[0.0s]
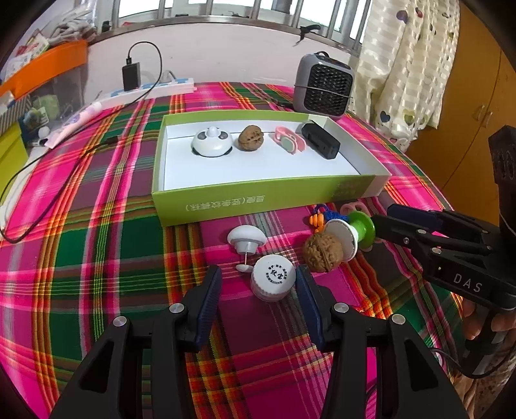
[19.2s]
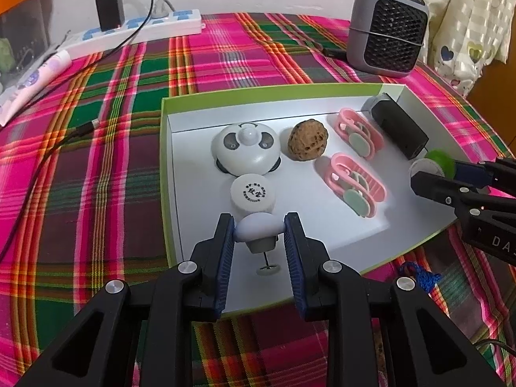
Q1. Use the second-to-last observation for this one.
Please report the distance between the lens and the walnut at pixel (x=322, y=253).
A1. 0.126 metres from the camera.

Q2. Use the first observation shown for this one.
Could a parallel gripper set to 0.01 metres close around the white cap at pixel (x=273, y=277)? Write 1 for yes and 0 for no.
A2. 0

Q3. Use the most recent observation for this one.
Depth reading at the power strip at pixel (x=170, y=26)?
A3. Around 0.318 metres.

